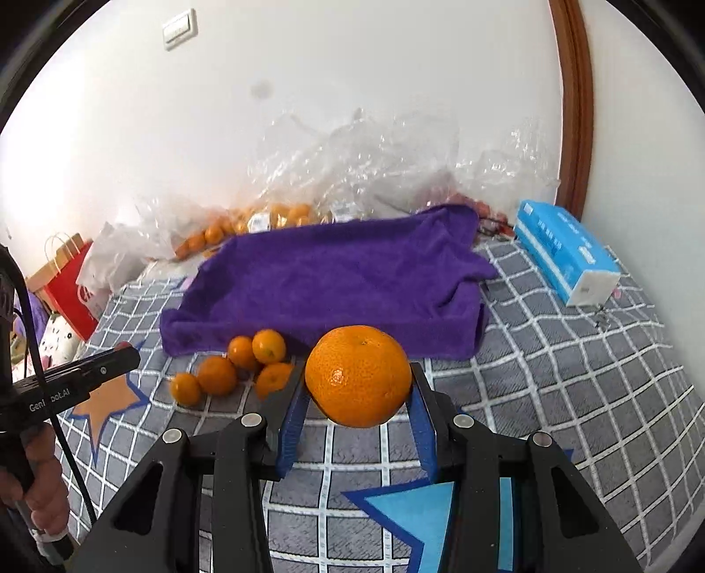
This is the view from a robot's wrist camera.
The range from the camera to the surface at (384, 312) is 28 cm.
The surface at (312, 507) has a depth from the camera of 14 cm.
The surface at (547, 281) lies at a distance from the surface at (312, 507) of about 33 cm.
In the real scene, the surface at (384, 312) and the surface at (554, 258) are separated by 22 cm, point to point.
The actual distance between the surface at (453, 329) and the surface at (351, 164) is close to 31 cm.
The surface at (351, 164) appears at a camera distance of 39 cm.
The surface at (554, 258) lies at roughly 26 cm from the camera.
